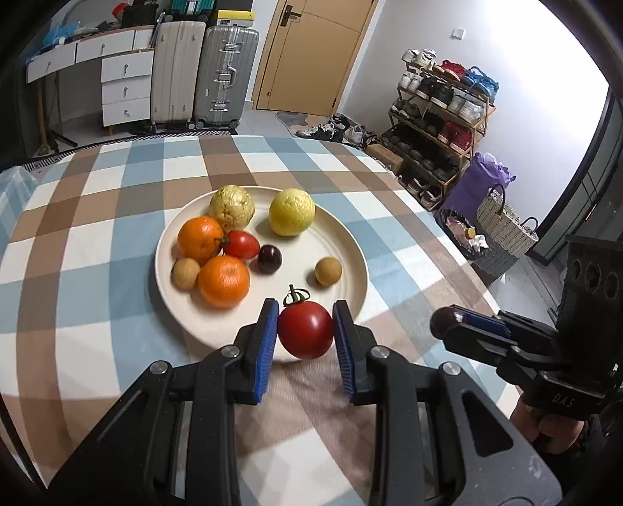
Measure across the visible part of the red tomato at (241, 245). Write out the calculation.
True size ≈ 3.1 cm
Endpoints: (225, 239), (258, 251)
Size in the image = sqrt((258 - 225)^2 + (251 - 239)^2) = 35 px
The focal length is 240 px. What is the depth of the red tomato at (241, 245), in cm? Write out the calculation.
Depth = focal length * true size / size in the image = 240 * 3.1 / 35 = 21.3 cm
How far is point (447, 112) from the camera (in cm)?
114.5
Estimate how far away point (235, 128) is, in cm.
153.5
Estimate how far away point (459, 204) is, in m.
1.21
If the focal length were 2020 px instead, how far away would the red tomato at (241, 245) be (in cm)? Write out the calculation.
Depth = focal length * true size / size in the image = 2020 * 3.1 / 35 = 178.9 cm
